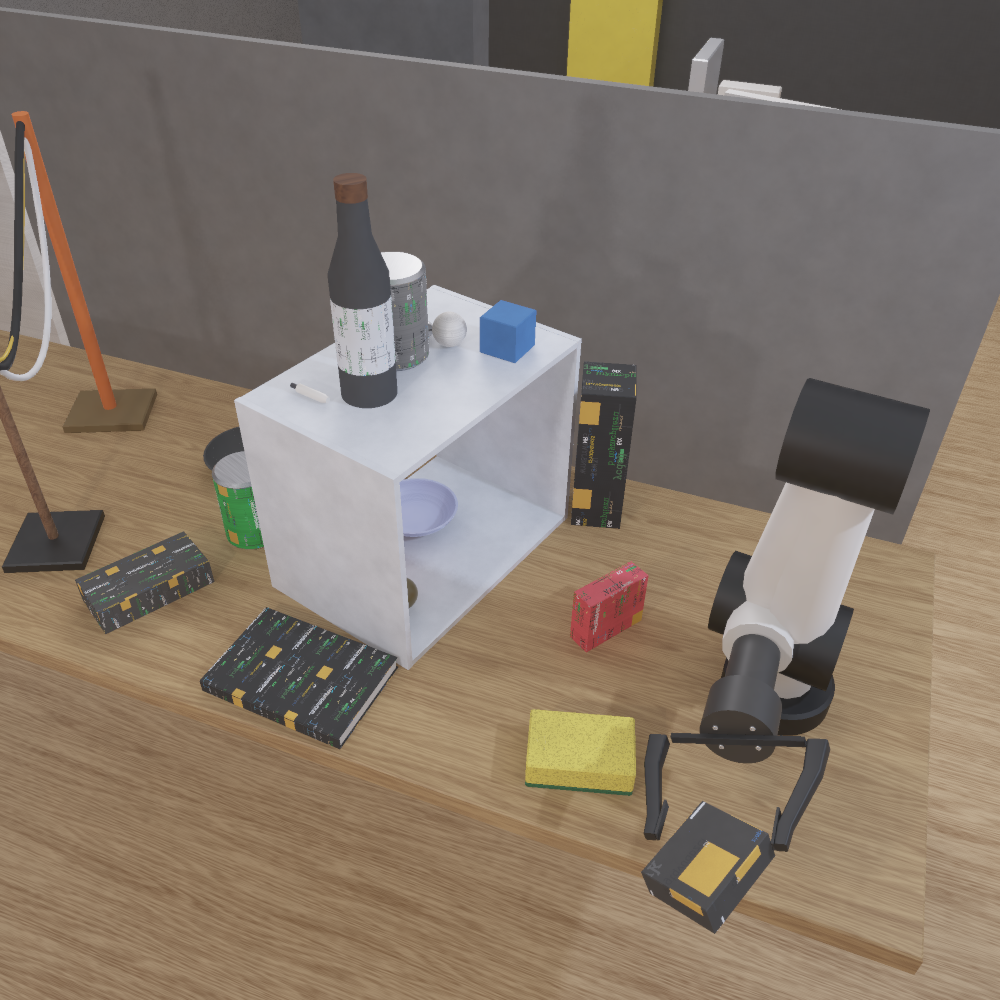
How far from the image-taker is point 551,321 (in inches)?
61.81

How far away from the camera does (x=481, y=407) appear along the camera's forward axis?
0.975 meters

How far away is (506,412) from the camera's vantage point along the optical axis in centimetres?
121.6

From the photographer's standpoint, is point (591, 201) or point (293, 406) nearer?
point (293, 406)

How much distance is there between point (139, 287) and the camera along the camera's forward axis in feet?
6.127

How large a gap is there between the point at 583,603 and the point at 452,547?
0.757ft

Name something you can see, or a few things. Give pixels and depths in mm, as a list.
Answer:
- plug [310,393]: 977 mm

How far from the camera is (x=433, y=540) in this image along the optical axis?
121.3 cm

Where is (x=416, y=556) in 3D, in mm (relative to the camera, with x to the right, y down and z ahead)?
(-107, 72, 1189)

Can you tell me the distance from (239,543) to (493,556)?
327mm

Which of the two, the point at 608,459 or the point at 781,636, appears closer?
the point at 781,636

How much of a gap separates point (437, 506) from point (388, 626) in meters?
0.263

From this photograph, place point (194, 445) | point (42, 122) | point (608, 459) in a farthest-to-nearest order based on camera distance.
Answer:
point (42, 122)
point (194, 445)
point (608, 459)

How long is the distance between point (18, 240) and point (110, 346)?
91.4cm

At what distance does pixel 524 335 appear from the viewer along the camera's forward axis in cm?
103.8

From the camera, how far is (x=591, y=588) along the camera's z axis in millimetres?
1052

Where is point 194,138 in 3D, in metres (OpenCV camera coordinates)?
(-0.528, -0.625, 1.607)

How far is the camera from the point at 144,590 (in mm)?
1097
